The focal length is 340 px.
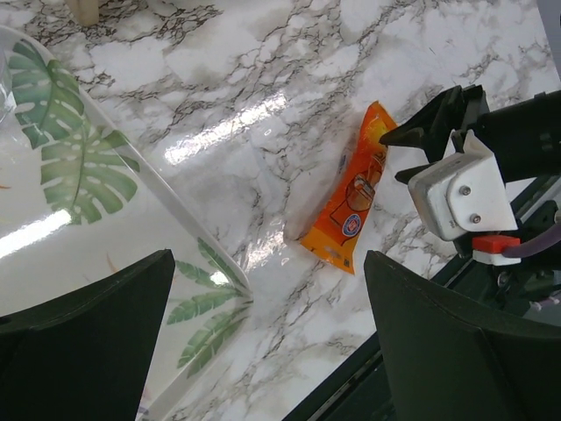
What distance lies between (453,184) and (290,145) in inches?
7.55

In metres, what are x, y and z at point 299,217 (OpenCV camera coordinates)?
(0.017, 0.002, 0.357)

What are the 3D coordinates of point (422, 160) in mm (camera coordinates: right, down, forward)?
(179, -70, 439)

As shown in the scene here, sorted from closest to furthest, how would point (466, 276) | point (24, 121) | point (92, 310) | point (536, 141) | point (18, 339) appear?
1. point (18, 339)
2. point (92, 310)
3. point (536, 141)
4. point (24, 121)
5. point (466, 276)

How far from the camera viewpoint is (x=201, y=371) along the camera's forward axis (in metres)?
0.290

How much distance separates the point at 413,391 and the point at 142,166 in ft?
0.821

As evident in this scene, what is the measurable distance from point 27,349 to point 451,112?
29.4 cm

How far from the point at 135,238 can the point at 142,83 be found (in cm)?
13.1

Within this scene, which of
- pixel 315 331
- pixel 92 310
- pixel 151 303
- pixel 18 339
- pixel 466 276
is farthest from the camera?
pixel 466 276

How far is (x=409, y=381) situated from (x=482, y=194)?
0.138 m

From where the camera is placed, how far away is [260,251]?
0.337 metres

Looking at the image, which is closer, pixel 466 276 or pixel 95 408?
pixel 95 408

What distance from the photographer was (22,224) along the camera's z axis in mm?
245

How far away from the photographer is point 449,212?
200mm

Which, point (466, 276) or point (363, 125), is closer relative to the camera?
point (363, 125)

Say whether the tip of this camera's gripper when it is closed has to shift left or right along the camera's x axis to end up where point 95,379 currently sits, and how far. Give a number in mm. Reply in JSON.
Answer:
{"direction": "left", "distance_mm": 42}

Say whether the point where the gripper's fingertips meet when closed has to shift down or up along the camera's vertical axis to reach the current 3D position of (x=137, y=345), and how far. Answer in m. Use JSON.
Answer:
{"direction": "down", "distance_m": 0.025}

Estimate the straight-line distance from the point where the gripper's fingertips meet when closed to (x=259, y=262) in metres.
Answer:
0.189

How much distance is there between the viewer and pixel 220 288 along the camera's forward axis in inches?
12.33

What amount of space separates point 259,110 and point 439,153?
174mm

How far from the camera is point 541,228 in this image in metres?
0.547

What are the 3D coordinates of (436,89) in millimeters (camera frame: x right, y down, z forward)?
(206, -168, 456)

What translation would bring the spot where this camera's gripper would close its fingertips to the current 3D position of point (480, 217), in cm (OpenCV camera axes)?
(12.3, -1.7, 5.1)

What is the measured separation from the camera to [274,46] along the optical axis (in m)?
0.349

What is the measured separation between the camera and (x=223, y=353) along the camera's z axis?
0.298 metres

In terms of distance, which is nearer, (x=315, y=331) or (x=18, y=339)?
(x=18, y=339)

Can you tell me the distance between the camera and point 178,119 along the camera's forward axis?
0.997 ft
